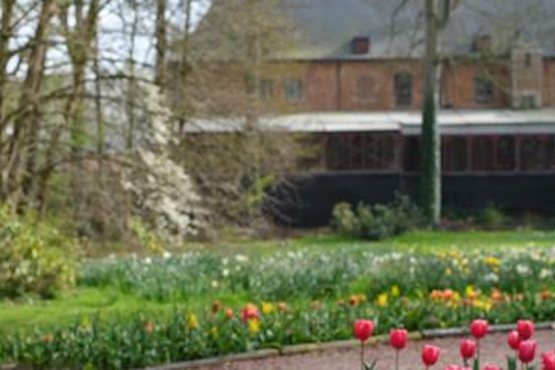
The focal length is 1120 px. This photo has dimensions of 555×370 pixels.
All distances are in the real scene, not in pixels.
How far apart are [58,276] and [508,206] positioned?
25.5 m

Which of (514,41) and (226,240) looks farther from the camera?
(514,41)

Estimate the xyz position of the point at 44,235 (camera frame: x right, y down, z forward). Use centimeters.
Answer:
(-313, 68, 1490)

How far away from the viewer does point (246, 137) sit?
1908 centimetres

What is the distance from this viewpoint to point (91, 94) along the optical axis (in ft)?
51.9

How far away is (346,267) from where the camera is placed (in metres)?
14.6

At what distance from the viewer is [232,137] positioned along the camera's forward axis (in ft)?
62.1

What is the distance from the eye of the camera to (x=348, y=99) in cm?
4452

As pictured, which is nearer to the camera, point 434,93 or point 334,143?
point 434,93

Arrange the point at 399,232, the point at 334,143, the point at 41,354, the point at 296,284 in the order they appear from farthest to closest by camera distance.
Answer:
the point at 334,143 > the point at 399,232 > the point at 296,284 > the point at 41,354

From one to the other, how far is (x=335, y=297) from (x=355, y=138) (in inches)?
1025

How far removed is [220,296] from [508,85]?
1276 inches

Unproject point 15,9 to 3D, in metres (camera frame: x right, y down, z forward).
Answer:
(-3.71, -2.48, 15.94)

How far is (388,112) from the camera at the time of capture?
4337 centimetres

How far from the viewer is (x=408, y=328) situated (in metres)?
10.3

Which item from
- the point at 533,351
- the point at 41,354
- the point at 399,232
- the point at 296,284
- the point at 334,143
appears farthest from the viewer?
the point at 334,143

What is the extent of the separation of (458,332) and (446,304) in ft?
2.20

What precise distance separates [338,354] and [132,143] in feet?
27.9

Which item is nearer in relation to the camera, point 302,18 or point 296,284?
point 296,284

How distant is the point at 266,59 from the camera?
88.6 feet

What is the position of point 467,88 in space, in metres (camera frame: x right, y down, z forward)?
(7.37, -3.70, 44.46)

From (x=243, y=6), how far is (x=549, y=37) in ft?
88.7

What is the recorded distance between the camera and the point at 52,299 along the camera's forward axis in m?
14.1
